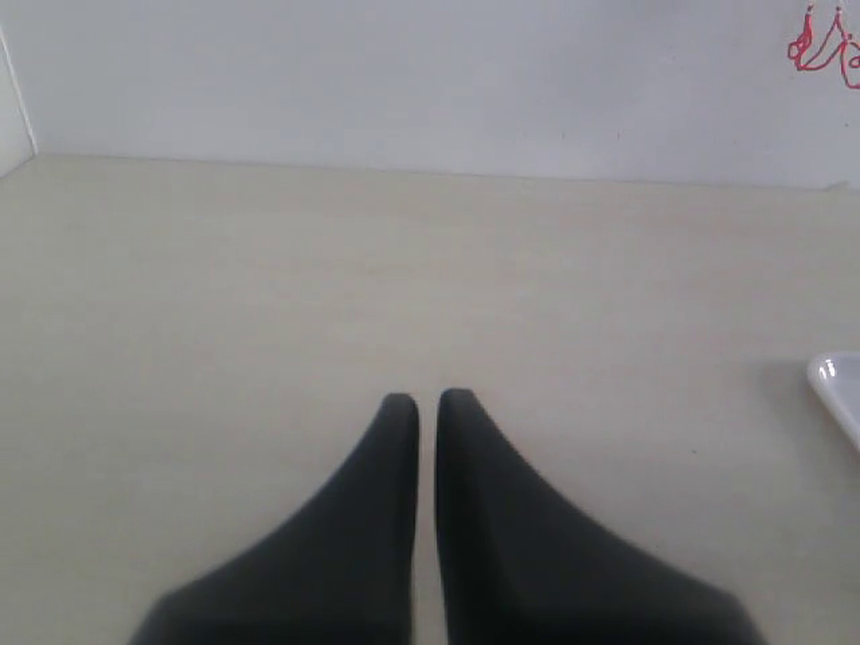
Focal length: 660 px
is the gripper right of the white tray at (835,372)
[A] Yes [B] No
[B] No
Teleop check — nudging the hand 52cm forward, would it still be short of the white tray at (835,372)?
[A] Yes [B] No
[B] No
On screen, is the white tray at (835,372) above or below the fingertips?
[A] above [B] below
[A] above
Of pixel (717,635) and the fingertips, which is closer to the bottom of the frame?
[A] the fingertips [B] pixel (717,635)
[B] pixel (717,635)
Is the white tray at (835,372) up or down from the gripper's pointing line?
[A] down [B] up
[A] down
